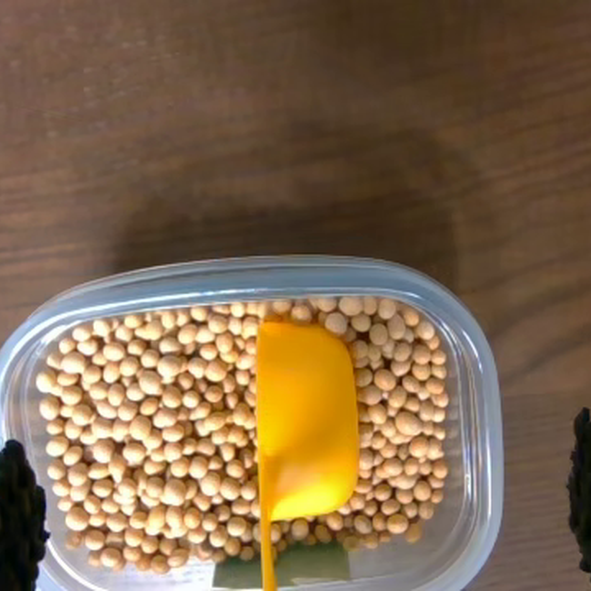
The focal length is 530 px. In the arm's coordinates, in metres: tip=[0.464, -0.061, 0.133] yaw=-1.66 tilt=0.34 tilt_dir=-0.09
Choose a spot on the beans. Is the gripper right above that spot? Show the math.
Beans: pixel (164, 429)
Going straight down, the gripper lands at: (289, 386)
Gap right in the image ~ -0.041 m
Gap up in the image ~ -0.019 m
Image right, in the arm's axes = (cos(yaw), sin(yaw)) = (cos(-1.66), sin(-1.66)) = (-0.089, -0.996)
Image up, in the arm's axes = (-sin(yaw), cos(yaw)) = (0.996, -0.089)
Move = gap right * image right + gap up * image up = -0.041 * (-0.089, -0.996) + (-0.019) * (0.996, -0.089) = (-0.015, 0.043) m
Target = tip + move = (0.464, -0.061) + (-0.015, 0.043) = (0.449, -0.018) m
Distance to move = sqrt((-0.015)**2 + 0.043**2) = 0.046 m
Lined up (within 0.02 m)? 0.046 >= 0.02, so no
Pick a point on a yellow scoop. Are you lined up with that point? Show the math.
Yellow scoop: pixel (306, 412)
Going straight down, the gripper lands at: (289, 386)
Gap right in the image ~ 0.006 m
Gap up in the image ~ -0.009 m
Image right, in the arm's axes = (cos(yaw), sin(yaw)) = (cos(-1.66), sin(-1.66)) = (-0.089, -0.996)
Image up, in the arm's axes = (-sin(yaw), cos(yaw)) = (0.996, -0.089)
Move = gap right * image right + gap up * image up = 0.006 * (-0.089, -0.996) + (-0.009) * (0.996, -0.089) = (-0.009, -0.005) m
Target = tip + move = (0.464, -0.061) + (-0.009, -0.005) = (0.455, -0.066) m
Distance to move = sqrt((-0.009)**2 + (-0.005)**2) = 0.010 m
Lined up (within 0.02 m)? 0.010 < 0.02, so yes
